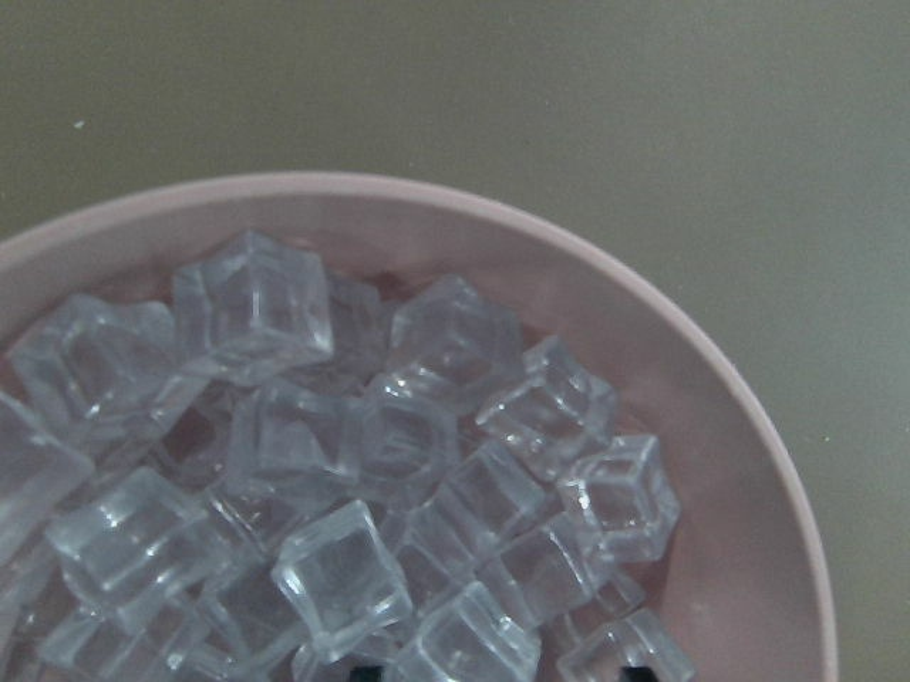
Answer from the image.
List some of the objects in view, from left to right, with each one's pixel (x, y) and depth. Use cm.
clear plastic ice cube: [37, 471]; 11.6 cm
clear plastic ice cube: [90, 647]; 13.9 cm
clear plastic ice cube: [103, 375]; 11.6 cm
clear plastic ice cube: [124, 553]; 13.0 cm
clear plastic ice cube: [248, 313]; 11.6 cm
clear plastic ice cube: [258, 625]; 15.1 cm
clear plastic ice cube: [286, 436]; 14.0 cm
clear plastic ice cube: [337, 571]; 14.4 cm
clear plastic ice cube: [357, 313]; 14.5 cm
clear plastic ice cube: [403, 446]; 14.7 cm
clear plastic ice cube: [451, 345]; 14.0 cm
clear plastic ice cube: [469, 637]; 15.4 cm
clear plastic ice cube: [486, 496]; 15.4 cm
clear plastic ice cube: [543, 573]; 15.9 cm
clear plastic ice cube: [559, 412]; 15.1 cm
clear plastic ice cube: [620, 500]; 15.6 cm
clear plastic ice cube: [622, 594]; 17.2 cm
clear plastic ice cube: [639, 638]; 16.8 cm
pink bowl: [741, 586]; 15.2 cm

